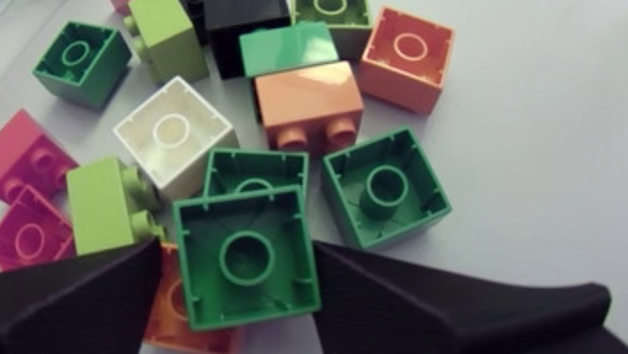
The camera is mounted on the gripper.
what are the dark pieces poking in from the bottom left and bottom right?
the gripper's fingers
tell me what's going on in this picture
a bunch of toy building bricks in green, orange, pink, white and black are scattered on a pale, smooth surface. two black gripper fingers reach in from the bottom corners, with a green brick between them.
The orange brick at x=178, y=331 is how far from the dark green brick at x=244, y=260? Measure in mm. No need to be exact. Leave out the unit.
33
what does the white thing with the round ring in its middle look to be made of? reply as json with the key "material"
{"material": "plastic"}
